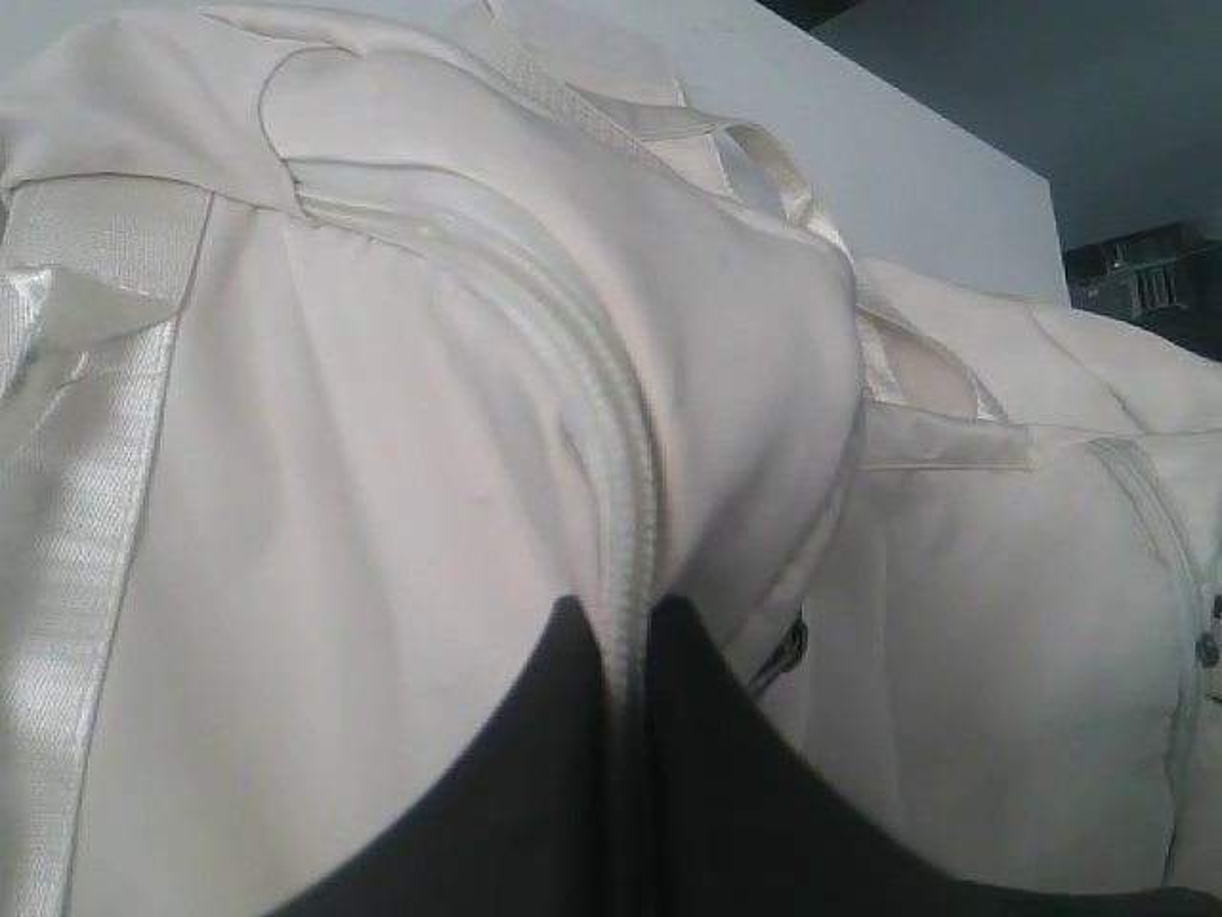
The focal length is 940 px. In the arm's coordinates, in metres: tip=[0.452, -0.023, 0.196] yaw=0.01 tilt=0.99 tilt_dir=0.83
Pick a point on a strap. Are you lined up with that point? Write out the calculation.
Strap: pixel (100, 249)
Spot straight below the gripper: (163, 688)
Error right in the image: about -0.023 m
Error up in the image: about 0.106 m
Image right, in the arm's axes = (cos(yaw), sin(yaw)) = (cos(0.01), sin(0.01)) = (1.000, 0.010)
Image up, in the arm's axes = (-sin(yaw), cos(yaw)) = (-0.010, 1.000)
Move = error right * image right + error up * image up = -0.023 * (1.000, 0.010) + 0.106 * (-0.010, 1.000) = (-0.024, 0.106) m
Goal = tip + move = (0.452, -0.023) + (-0.024, 0.106) = (0.428, 0.083) m
Length of the move = sqrt((-0.024)^2 + 0.106^2) = 0.109 m
Lined up (within 0.02 m)? 0.109 >= 0.02, so no
